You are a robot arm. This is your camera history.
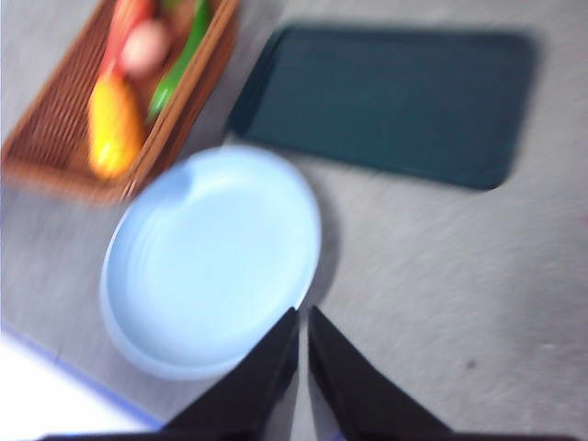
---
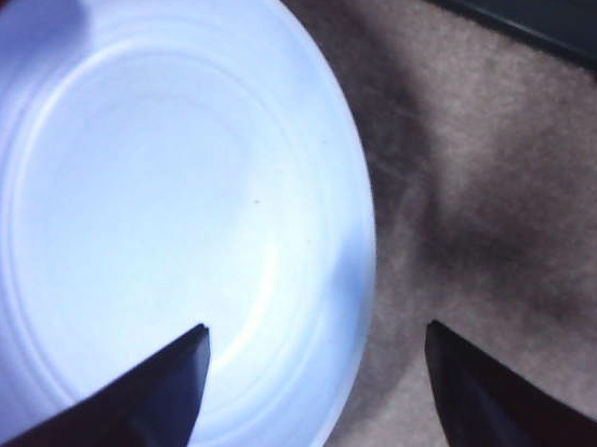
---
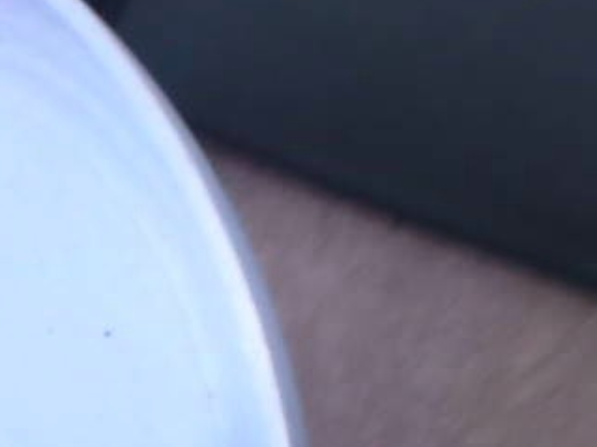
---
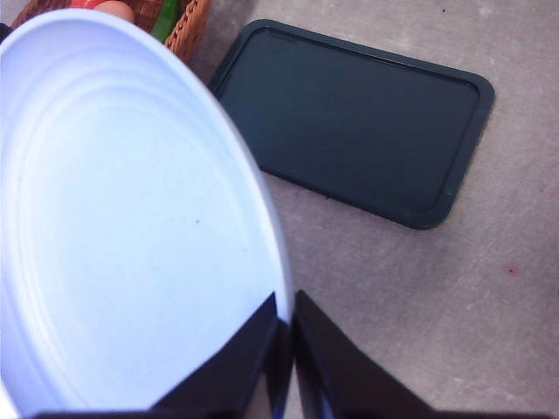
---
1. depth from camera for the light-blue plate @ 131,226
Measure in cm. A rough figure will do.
17 centimetres.
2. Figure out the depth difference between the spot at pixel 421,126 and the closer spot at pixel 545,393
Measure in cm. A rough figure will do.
8 centimetres.
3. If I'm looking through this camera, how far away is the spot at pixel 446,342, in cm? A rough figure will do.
30 centimetres.
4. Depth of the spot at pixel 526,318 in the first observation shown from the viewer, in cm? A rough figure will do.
27 centimetres.
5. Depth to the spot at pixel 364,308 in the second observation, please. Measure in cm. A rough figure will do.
13 centimetres.
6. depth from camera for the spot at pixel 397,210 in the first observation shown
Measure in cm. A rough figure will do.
33 centimetres.
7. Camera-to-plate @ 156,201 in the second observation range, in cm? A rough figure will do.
19 centimetres.
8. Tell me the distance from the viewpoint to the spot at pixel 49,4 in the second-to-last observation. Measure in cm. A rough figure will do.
12 centimetres.
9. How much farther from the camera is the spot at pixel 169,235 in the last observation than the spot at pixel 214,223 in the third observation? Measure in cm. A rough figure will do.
6 centimetres.
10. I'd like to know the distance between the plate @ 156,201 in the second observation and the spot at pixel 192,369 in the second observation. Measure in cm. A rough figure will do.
9 centimetres.
